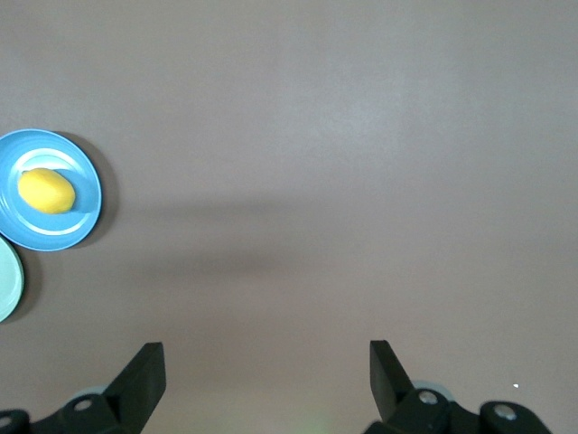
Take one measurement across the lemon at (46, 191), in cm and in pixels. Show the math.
True size ≈ 6.5 cm
Opposite edges: (37, 210), (56, 172)
Size in pixels = √((56 - 37)² + (210 - 172)²) = 42 px
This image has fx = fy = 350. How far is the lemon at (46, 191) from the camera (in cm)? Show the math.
Depth = focal length × true size / size in pixels = 350 × 6.5 / 42 = 54.2 cm
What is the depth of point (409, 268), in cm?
60.5
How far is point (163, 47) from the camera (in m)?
0.55
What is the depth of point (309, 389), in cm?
65.4
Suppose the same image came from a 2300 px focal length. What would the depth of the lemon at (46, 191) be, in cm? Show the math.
Depth = focal length × true size / size in pixels = 2300 × 6.5 / 42 = 356.0 cm
